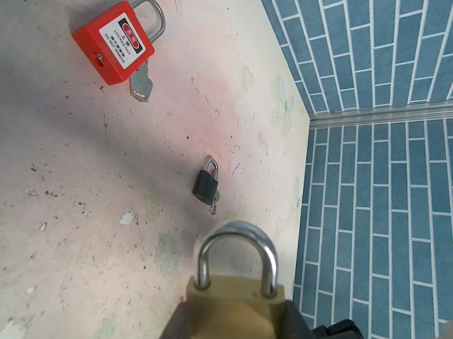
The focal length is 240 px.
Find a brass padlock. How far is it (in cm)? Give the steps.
Position in the image: (236, 307)
Edges: (189, 281), (283, 292)
Apparent span = √((283 − 189)² + (292 − 281)²) = 95 px
True span ≈ 3.4 cm
Distance from the camera = focal length × true span / apparent span = 240 × 3.4 / 95 = 8.6 cm
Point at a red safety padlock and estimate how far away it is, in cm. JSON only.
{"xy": [115, 42], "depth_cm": 17.8}
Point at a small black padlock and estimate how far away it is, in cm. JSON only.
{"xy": [207, 180], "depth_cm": 29.2}
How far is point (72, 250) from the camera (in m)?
0.17
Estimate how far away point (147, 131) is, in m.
0.23
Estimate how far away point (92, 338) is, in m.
0.18
